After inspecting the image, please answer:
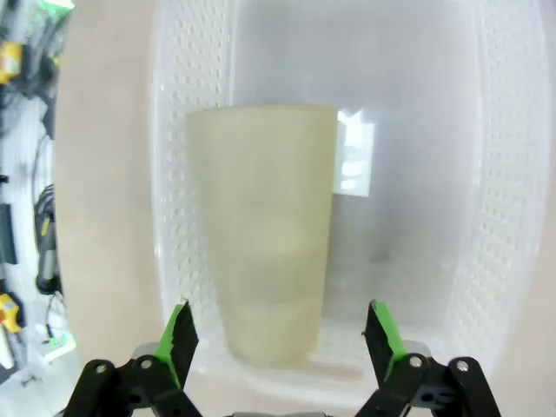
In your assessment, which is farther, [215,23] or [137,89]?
[137,89]

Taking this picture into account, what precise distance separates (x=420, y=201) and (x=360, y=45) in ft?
0.391

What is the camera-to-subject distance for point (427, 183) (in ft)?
0.666

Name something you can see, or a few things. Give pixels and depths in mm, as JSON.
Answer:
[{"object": "cup", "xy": [270, 235], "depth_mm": 158}]

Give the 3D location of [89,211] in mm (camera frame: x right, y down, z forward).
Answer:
(-199, -9, 290)

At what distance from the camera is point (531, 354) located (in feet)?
0.651

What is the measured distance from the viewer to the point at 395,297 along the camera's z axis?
8.83 inches

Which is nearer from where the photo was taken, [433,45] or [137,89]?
[433,45]

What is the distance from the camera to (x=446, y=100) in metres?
0.187

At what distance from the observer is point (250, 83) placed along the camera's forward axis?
8.75 inches

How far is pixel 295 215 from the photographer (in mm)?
156

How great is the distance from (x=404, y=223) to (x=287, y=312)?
0.341ft

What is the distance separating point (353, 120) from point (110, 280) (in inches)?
11.02

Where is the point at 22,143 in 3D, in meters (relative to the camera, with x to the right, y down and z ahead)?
(-0.560, -0.167, 0.511)

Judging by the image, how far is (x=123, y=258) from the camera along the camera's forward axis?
0.941ft

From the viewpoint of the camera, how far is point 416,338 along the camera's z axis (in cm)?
22.6

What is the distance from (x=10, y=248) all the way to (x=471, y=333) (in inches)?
35.03

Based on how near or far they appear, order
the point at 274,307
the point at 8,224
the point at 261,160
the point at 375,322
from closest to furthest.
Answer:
the point at 375,322 < the point at 261,160 < the point at 274,307 < the point at 8,224
